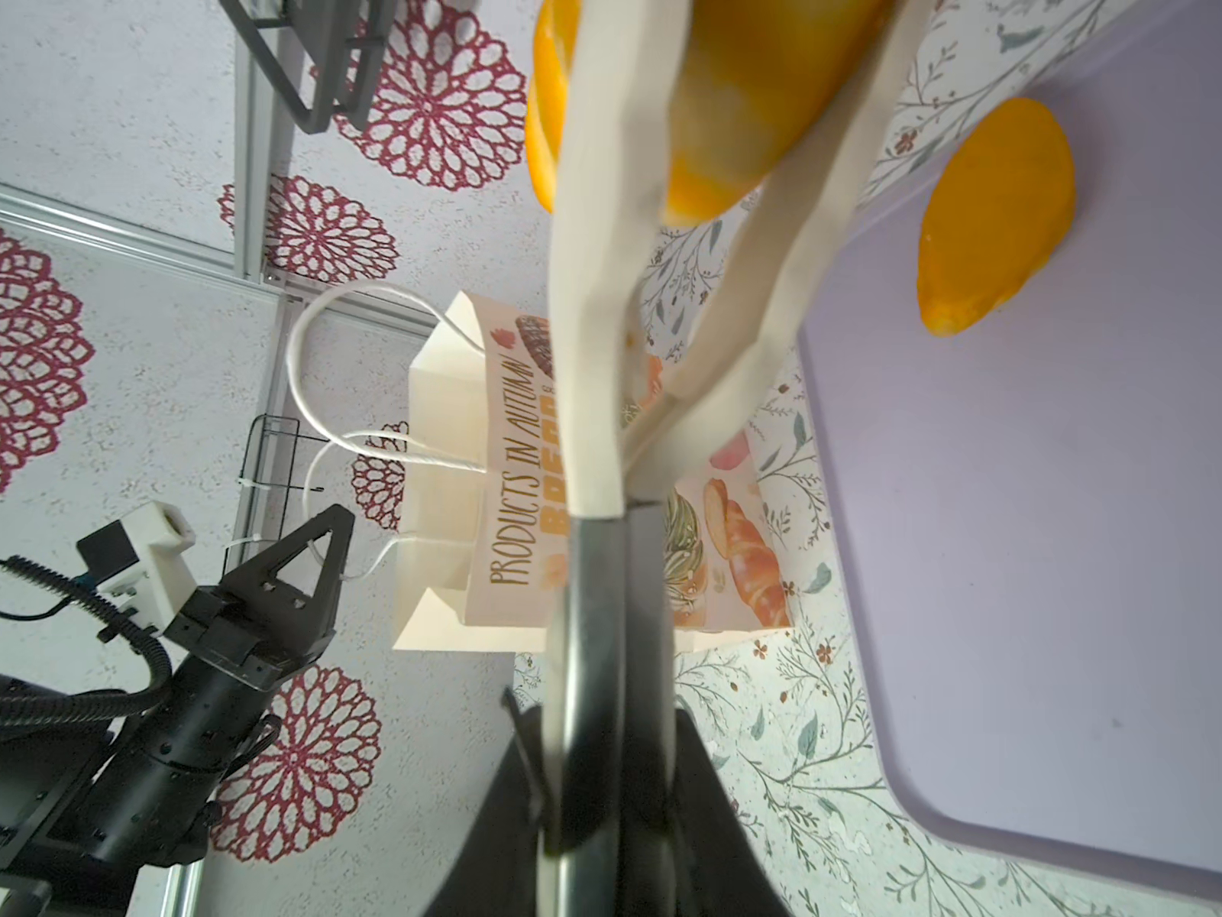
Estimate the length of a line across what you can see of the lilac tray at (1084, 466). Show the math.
True size ≈ 40.3 cm
Edges: (1074, 57), (1074, 868)
Size in pixels = 868 - 57 = 811 px
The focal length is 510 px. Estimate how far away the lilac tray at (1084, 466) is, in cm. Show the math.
Distance from the camera = focal length * true size / size in pixels = 510 * 40.3 / 811 = 25.3 cm
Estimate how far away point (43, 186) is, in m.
0.597
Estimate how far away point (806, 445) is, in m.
0.409
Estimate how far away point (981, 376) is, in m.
0.310
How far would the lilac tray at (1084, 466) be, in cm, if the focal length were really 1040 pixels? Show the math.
Distance from the camera = focal length * true size / size in pixels = 1040 * 40.3 / 811 = 51.7 cm
